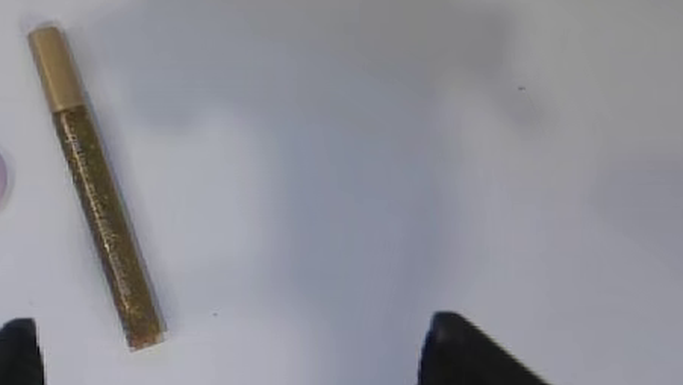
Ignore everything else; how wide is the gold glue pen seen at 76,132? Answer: It's about 1.4 cm across.
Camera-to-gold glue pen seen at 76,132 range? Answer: The camera is 28.4 cm from the gold glue pen seen at 76,132.
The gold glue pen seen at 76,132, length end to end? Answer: It measures roughly 12.8 cm.
